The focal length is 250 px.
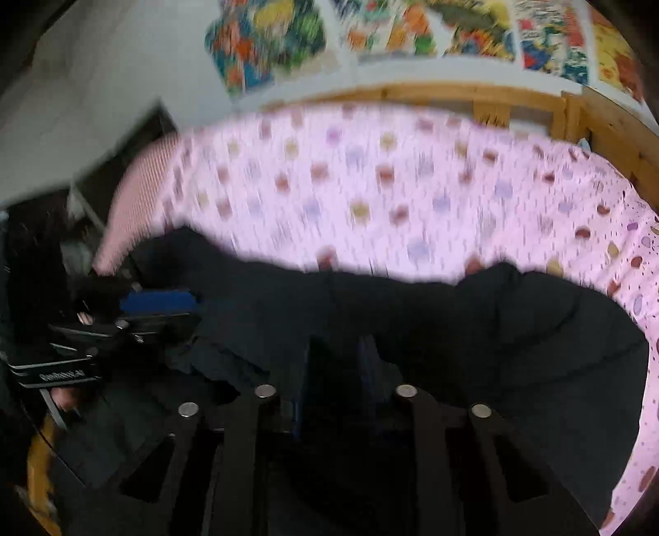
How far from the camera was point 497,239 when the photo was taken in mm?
173

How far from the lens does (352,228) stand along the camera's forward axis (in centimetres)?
22.3

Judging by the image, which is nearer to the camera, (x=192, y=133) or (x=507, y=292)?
(x=507, y=292)

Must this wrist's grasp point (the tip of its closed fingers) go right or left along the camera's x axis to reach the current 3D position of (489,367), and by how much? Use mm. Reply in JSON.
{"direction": "right", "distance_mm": 86}

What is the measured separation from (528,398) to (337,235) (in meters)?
0.195

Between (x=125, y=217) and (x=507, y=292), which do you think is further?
(x=125, y=217)

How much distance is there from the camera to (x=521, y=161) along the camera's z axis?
7.22 inches

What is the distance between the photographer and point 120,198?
32.4 centimetres

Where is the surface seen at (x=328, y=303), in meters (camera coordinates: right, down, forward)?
(-0.001, 0.013, 0.143)

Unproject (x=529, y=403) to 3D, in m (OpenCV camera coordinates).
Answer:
(0.105, 0.065, 0.092)

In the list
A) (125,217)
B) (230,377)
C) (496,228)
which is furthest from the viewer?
(125,217)

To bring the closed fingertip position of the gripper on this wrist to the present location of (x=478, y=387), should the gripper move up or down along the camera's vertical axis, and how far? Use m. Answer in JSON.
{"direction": "down", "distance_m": 0.020}

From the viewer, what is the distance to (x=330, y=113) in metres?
0.260

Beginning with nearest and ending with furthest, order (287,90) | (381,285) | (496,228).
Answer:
1. (381,285)
2. (496,228)
3. (287,90)

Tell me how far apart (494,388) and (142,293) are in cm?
23.0

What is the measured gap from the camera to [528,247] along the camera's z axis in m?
0.160

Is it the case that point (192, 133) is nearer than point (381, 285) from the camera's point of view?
No

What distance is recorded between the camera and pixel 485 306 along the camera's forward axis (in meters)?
0.134

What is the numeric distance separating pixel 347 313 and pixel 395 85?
0.759m

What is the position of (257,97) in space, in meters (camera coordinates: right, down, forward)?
(-0.279, -0.690, 0.750)

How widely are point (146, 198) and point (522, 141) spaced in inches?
19.61

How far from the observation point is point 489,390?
0.353ft

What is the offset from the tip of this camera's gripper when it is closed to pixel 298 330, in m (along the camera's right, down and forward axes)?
(-0.018, -0.010, 0.004)

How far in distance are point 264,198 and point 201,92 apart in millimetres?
1027

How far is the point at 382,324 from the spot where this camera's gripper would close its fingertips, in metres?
0.030

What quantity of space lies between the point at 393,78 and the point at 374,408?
0.837 metres

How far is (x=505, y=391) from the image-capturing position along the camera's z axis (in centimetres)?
10.4
